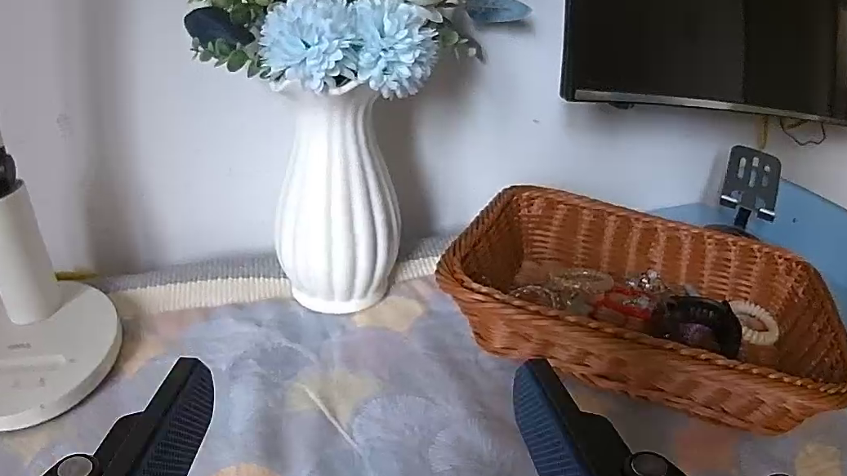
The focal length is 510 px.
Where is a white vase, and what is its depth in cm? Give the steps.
Pixel: (338, 211)
Edge pixels: (279, 197), (395, 197)
Span in the image = 395 - 279 = 116 px
Physical span ~ 8.1 cm
Depth = focal length * physical span / span in the image = 510 * 8.1 / 116 = 35.6 cm
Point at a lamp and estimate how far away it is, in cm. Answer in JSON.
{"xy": [34, 351], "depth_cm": 29.2}
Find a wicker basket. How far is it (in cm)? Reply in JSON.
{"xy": [551, 226], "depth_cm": 41.8}
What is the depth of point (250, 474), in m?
0.240
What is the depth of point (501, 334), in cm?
29.9
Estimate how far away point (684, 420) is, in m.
0.258
